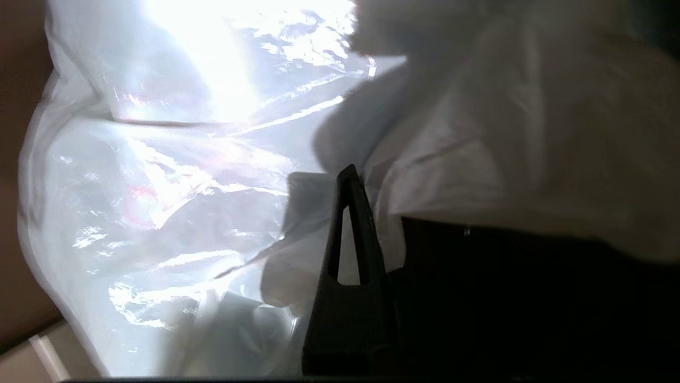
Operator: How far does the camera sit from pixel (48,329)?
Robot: 523 millimeters
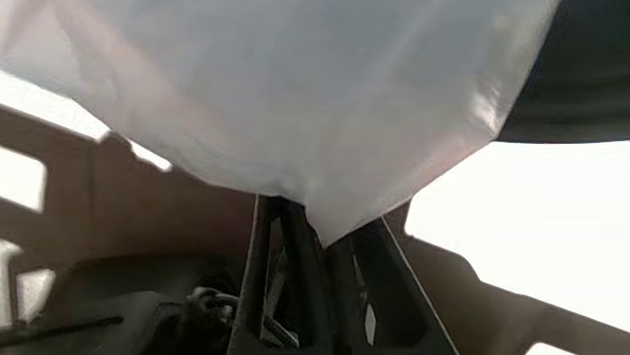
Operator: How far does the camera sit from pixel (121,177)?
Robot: 497 millimeters
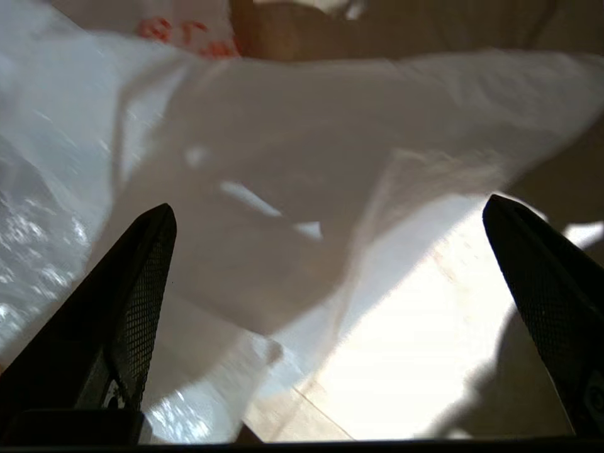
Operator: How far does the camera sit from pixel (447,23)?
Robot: 244 millimeters
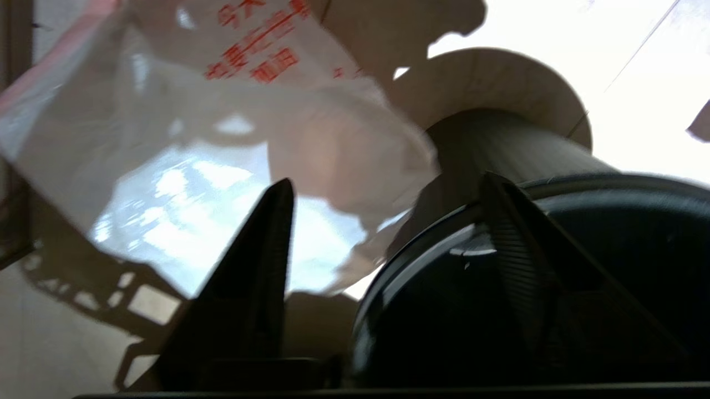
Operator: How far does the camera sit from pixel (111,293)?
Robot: 593 millimeters
